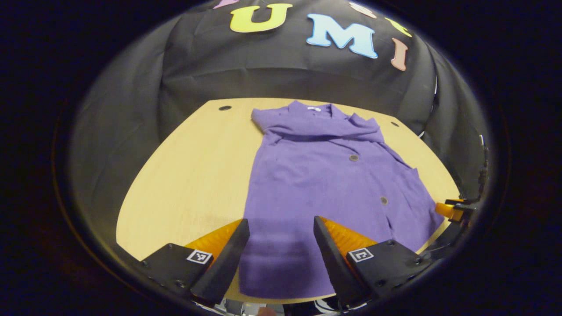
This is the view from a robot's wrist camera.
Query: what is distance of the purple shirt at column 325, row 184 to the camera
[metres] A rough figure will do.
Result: 0.25 metres.
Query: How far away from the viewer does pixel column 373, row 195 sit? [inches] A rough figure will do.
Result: 9 inches.
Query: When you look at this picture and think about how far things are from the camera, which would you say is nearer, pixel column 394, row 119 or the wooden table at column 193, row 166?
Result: The wooden table at column 193, row 166.
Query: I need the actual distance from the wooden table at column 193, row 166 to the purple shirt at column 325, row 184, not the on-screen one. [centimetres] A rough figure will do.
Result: 29 centimetres.
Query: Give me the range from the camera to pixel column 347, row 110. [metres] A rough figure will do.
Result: 0.62 metres.
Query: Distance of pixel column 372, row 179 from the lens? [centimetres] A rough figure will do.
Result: 26 centimetres.
